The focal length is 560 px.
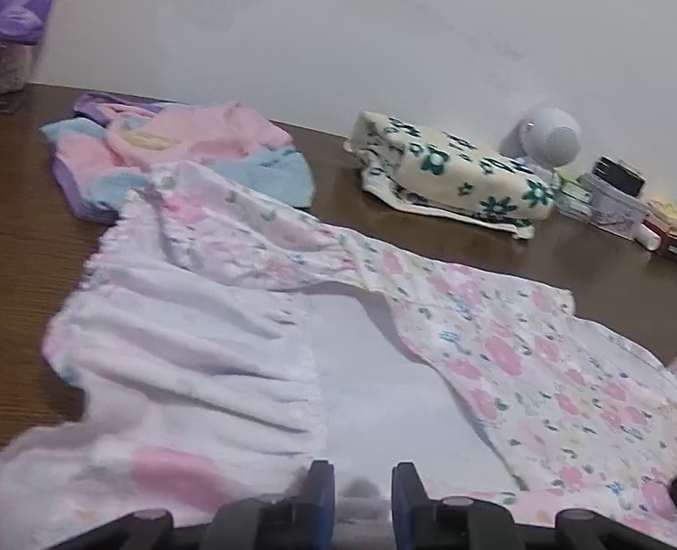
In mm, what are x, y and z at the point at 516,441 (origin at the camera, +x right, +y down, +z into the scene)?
(77, 71, 224)

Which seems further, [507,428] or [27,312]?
[507,428]

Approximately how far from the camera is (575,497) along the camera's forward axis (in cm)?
19.0

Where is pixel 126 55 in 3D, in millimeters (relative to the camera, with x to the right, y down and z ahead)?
(-237, -252, 559)

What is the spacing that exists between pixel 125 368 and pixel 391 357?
0.13 m

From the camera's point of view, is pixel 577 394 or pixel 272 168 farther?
pixel 272 168

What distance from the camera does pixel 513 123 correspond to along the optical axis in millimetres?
718

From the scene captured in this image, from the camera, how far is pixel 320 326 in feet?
0.83

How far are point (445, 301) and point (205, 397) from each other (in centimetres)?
16.8

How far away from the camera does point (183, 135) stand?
1.286 feet

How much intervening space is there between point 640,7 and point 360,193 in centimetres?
56.7

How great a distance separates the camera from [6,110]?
41.2 centimetres

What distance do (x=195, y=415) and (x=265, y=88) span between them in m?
0.53

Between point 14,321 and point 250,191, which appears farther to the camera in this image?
point 250,191

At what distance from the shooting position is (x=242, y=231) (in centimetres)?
27.5

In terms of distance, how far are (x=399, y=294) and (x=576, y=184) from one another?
21.54 inches

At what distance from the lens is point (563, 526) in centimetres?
8.5

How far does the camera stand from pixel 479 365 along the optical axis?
26.9cm

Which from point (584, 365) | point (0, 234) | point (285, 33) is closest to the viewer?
point (0, 234)

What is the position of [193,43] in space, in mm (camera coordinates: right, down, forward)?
(-163, -264, 575)

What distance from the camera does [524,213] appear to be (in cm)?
50.4

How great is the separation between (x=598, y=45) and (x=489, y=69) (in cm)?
18.2

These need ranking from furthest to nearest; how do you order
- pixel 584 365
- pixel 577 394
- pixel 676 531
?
pixel 584 365
pixel 577 394
pixel 676 531
